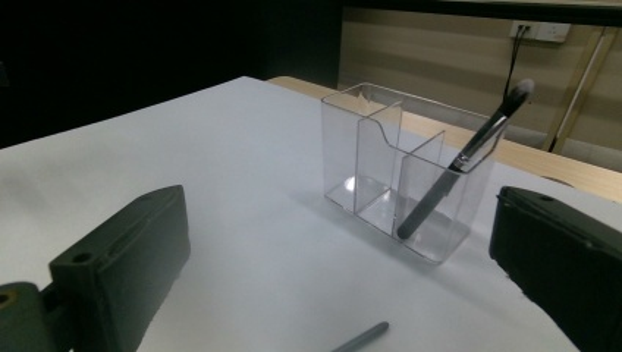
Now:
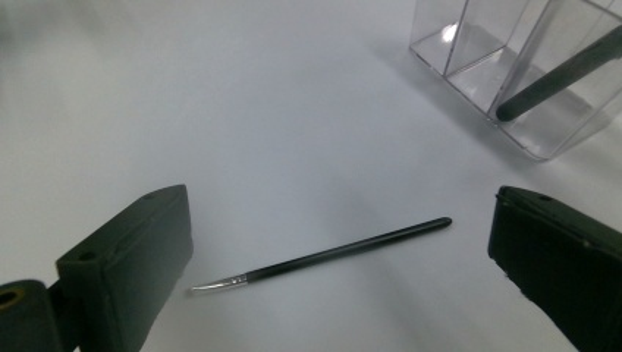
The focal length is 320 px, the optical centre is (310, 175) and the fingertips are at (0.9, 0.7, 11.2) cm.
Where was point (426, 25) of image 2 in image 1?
[333, 179]
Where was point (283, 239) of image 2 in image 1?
out of view
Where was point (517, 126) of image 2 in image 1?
[414, 241]
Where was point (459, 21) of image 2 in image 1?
[355, 174]
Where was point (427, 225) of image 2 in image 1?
[372, 330]
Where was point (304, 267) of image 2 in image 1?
out of view
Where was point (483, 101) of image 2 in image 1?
[386, 227]
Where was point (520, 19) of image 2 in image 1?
[393, 170]
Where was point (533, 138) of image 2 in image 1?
[427, 248]
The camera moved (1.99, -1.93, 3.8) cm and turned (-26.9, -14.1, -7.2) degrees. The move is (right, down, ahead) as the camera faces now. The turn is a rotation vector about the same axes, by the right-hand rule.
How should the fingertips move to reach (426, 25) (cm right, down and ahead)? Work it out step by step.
Match in image 1: (333, 179)
Lens distortion: small
With the camera's turn undone = (333, 179) rotated by (26.9, 14.1, 7.2) degrees = (434, 22)
Disparity in x = 434 - 426 = 8 px, too small to triangulate
Depth by eye ≈ 21.3 cm
Right of the camera = (x - centre x) · depth / focal length = (426 - 310) · 21.3 / 320 = 7.7 cm
Down from the camera = (y - centre y) · depth / focal length = (25 - 175) · 21.3 / 320 = -10.0 cm
From the fingertips = (right, down, depth) - fingertips = (7.7, -10.0, 21.3) - (0.9, 0.7, 11.2) = (6.8, -10.7, 10.1) cm
Between the fingers? no
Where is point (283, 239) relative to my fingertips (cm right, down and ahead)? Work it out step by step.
Match in image 1: out of view, so can't triangulate
Depth by eye ≈ 18.2 cm
Right of the camera = (x - centre x) · depth / focal length = (283 - 310) · 18.2 / 320 = -1.5 cm
Down from the camera = (y - centre y) · depth / focal length = (239 - 175) · 18.2 / 320 = 3.6 cm
From the fingertips = (right, down, depth) - fingertips = (-1.5, 3.6, 18.2) - (0.9, 0.7, 11.2) = (-2.4, 2.9, 7.0) cm
Between the fingers? no
